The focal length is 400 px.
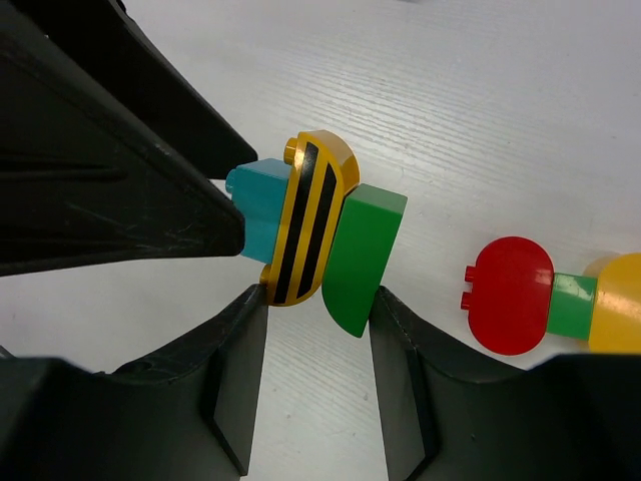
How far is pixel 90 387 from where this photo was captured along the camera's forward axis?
4.2 centimetres

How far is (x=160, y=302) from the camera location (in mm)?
328

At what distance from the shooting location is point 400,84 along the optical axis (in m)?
0.267

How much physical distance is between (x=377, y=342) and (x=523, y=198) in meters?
0.161

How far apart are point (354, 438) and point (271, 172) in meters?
0.207

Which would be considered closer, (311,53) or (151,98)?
(151,98)

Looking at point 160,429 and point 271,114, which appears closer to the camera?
point 160,429

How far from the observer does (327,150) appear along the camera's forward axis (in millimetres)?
122

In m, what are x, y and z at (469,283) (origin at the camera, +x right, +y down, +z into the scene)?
(0.094, 0.027, 0.243)

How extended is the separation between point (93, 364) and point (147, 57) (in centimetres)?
30.6

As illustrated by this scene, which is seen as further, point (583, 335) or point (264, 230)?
point (583, 335)

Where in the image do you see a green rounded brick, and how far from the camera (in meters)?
(363, 256), 0.129 meters

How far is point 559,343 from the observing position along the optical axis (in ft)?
0.733

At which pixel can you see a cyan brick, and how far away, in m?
(255, 215), 0.135 m

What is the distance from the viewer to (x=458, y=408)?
0.175ft

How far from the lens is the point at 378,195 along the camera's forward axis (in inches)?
5.18

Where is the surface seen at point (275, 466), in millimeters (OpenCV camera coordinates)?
(-30, 164, 282)

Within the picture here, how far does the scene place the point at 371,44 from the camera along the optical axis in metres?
0.276

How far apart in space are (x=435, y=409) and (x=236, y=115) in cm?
29.0
